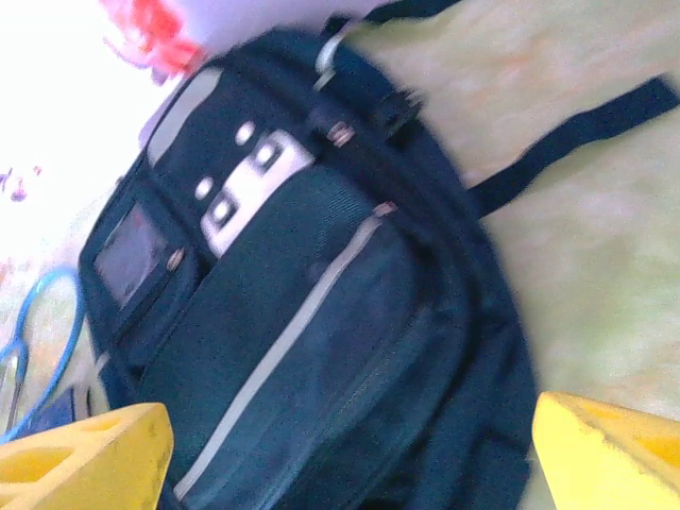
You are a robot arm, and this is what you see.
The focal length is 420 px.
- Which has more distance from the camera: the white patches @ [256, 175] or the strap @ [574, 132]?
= white patches
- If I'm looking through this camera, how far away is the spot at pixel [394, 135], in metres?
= 0.281
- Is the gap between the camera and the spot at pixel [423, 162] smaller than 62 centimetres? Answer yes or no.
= Yes.
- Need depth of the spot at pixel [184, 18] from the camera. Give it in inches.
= 15.6
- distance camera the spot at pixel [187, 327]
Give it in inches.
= 12.6
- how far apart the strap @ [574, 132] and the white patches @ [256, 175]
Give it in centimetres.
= 22.9
